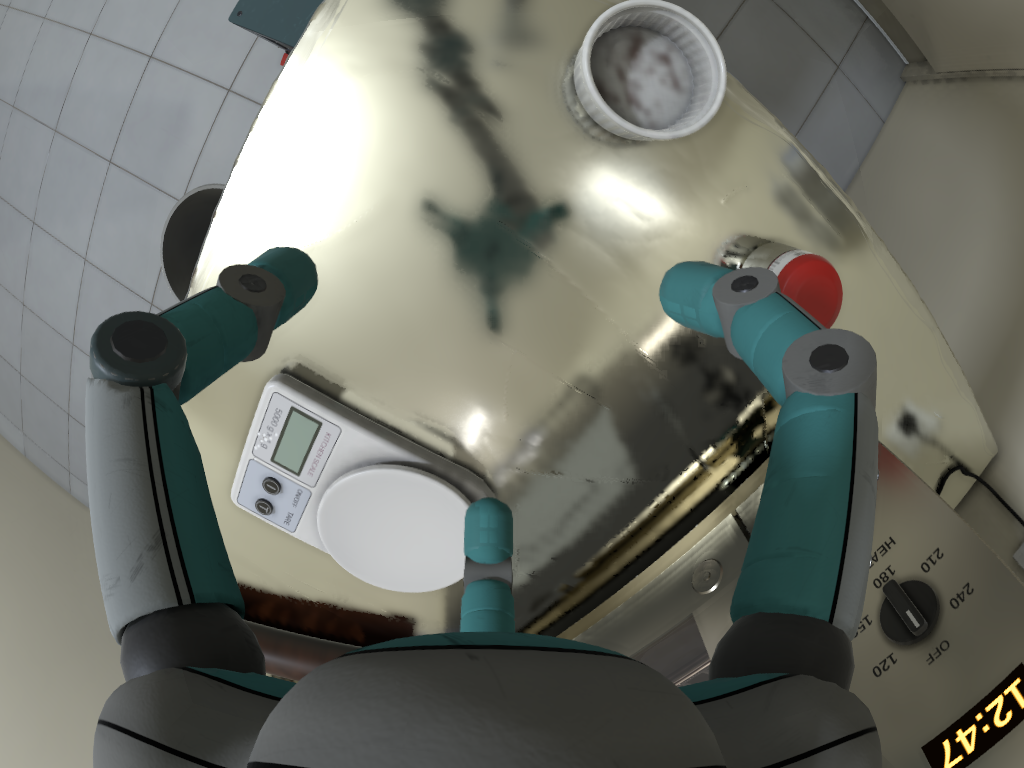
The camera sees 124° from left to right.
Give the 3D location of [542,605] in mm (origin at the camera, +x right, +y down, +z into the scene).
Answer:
(32, 232, 458)

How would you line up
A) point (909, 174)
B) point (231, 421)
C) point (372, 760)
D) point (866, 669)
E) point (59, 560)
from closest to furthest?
point (372, 760)
point (866, 669)
point (231, 421)
point (909, 174)
point (59, 560)

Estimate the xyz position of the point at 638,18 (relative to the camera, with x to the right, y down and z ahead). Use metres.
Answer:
(0.078, -0.227, 0.224)

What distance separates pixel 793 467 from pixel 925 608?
9.47 inches

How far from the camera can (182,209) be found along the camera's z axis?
74.1 cm

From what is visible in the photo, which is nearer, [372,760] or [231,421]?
[372,760]

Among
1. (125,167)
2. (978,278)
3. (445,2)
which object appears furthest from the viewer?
(125,167)

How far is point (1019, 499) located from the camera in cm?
36.6

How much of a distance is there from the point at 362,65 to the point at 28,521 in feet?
6.911

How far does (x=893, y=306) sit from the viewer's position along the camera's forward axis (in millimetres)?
332

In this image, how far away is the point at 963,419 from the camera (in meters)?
0.393

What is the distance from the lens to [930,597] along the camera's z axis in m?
0.174

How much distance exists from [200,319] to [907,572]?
1.174ft

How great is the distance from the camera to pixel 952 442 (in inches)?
15.98

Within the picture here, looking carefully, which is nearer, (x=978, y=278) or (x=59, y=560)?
(x=978, y=278)

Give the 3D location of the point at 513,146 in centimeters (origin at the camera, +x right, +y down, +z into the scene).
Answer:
(0.1, -15.4, 28.0)

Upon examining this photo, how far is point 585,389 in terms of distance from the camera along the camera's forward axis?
35.4 cm

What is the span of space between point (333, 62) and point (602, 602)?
53.9 cm

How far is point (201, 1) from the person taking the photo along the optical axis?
71.9 cm

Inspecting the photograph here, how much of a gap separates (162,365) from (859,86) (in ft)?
4.958

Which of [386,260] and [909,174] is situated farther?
[909,174]

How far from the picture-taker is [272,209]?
0.288m

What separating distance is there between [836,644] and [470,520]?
16.4 centimetres
